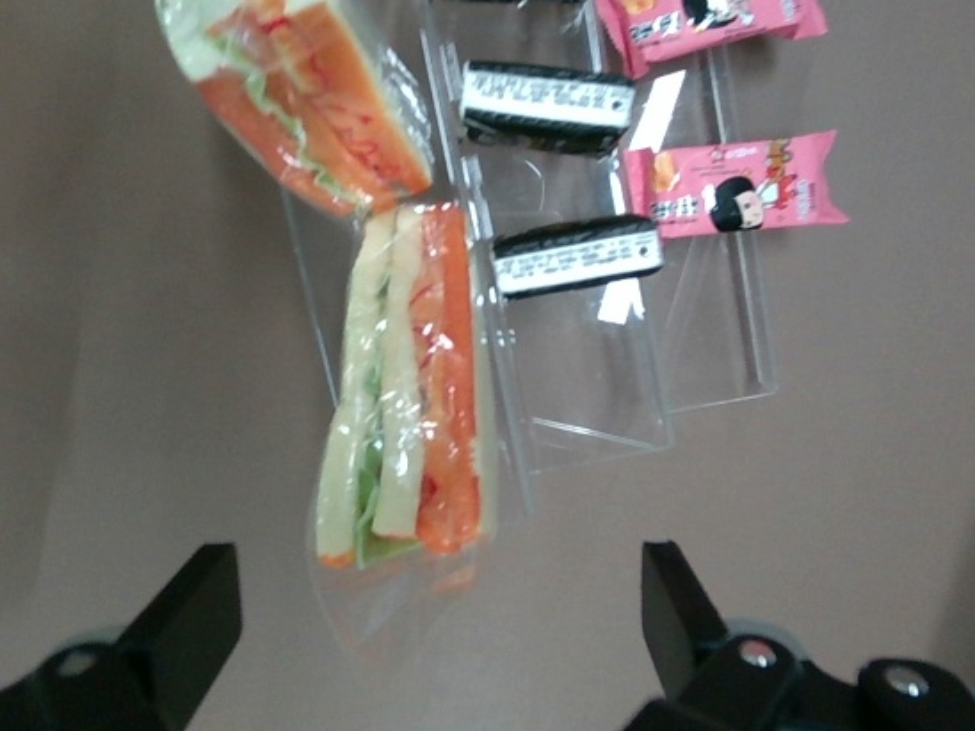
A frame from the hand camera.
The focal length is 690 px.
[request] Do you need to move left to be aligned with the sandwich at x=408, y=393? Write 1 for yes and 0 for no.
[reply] 1
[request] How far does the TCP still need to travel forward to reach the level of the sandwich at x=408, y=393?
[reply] 7.6 cm
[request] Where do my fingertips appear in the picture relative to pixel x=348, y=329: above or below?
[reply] below
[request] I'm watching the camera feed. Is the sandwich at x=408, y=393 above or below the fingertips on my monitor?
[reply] above
